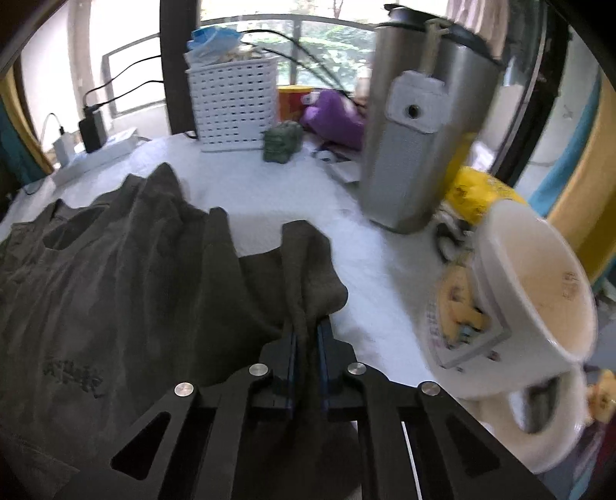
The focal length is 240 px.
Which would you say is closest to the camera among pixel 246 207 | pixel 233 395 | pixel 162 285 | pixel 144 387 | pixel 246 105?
pixel 233 395

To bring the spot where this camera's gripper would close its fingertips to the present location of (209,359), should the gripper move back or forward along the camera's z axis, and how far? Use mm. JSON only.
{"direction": "back", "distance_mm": 28}

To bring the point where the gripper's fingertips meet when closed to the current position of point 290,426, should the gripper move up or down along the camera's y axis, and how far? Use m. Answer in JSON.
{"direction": "down", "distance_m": 0.041}

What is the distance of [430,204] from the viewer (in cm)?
15.2

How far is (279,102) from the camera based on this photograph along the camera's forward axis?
27.6 centimetres

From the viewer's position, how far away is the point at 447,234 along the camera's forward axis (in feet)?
0.574

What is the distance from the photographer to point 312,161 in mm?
242

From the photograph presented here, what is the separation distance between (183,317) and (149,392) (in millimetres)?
48

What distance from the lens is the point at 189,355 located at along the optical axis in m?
0.103

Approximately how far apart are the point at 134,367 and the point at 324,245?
0.452 ft

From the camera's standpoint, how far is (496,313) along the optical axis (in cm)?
6.8

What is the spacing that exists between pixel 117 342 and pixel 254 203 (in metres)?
0.152

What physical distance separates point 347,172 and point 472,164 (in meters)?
1.724

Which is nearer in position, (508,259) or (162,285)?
(508,259)

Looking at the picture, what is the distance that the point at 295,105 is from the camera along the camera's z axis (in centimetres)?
28.5

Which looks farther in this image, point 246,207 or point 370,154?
point 246,207

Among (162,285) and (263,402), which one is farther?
(162,285)

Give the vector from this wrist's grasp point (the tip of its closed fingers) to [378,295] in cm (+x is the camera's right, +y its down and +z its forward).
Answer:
(4.4, -1.5, 1.6)

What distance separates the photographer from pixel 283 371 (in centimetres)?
7.9

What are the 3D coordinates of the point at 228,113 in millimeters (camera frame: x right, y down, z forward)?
(-88, -169, 219)

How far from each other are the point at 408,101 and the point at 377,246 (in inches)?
4.16

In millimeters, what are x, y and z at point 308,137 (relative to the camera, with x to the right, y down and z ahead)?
(2, -165, 282)

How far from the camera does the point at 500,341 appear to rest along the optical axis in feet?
0.217

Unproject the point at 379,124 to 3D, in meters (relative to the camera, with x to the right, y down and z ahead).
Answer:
(0.042, -0.080, 0.116)

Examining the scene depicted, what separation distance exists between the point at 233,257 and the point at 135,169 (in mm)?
247

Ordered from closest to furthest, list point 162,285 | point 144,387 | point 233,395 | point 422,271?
point 233,395 → point 144,387 → point 162,285 → point 422,271

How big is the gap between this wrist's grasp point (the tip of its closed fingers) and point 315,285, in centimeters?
2.4
